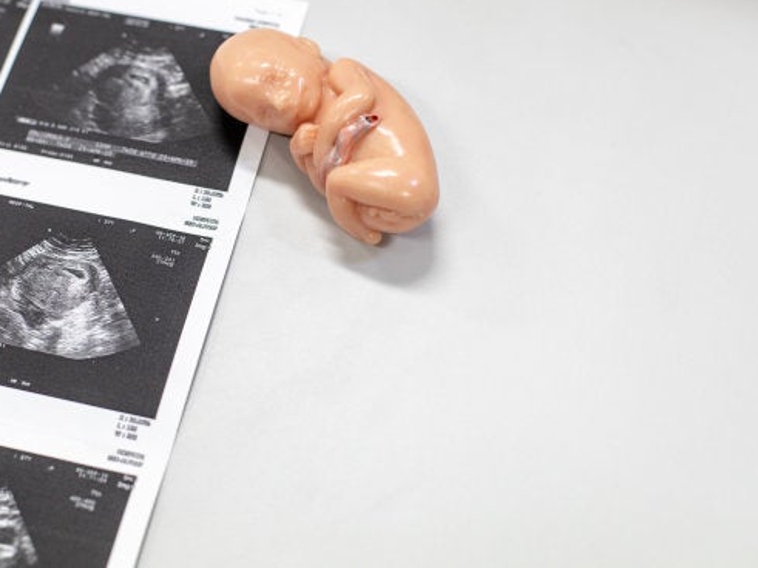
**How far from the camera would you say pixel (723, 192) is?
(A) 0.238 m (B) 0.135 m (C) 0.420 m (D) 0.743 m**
C

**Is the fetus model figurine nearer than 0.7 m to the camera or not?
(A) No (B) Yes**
B

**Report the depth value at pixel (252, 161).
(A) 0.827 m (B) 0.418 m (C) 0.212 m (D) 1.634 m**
B

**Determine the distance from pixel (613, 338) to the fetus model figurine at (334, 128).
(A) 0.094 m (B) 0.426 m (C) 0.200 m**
A

